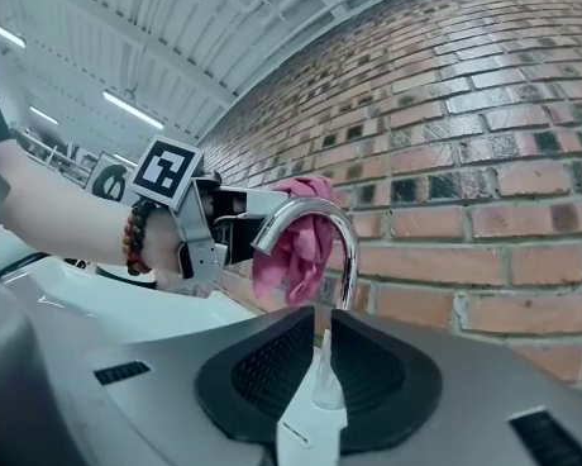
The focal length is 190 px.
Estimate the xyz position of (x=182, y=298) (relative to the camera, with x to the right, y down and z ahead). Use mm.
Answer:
(-330, 198, 550)

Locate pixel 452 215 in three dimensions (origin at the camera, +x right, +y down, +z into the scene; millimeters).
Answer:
(232, -21, 217)

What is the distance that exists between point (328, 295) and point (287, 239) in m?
0.18

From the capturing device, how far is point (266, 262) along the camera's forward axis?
9.00 inches

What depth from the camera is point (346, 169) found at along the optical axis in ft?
1.30

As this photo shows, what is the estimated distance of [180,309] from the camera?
1.619ft

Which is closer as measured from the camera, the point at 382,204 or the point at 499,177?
the point at 499,177

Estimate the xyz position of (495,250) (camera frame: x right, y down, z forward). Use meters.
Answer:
(0.260, 0.029, 0.163)

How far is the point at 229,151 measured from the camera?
1.14 metres

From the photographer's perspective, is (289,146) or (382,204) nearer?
(382,204)

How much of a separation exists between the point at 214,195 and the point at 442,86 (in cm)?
48.2

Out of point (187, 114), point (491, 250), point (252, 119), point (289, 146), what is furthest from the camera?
point (187, 114)

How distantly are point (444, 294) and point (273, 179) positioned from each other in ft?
1.80

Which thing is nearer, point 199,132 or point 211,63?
point 211,63

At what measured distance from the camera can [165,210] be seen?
0.19 meters

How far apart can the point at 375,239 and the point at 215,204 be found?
248mm

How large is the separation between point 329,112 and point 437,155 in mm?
380

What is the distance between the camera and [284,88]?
0.89m

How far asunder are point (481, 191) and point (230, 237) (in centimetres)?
35.5

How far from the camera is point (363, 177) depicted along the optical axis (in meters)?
0.35

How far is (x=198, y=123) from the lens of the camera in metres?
2.92

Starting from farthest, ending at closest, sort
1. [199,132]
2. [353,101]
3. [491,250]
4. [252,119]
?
1. [199,132]
2. [252,119]
3. [353,101]
4. [491,250]

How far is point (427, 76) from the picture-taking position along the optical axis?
0.952ft
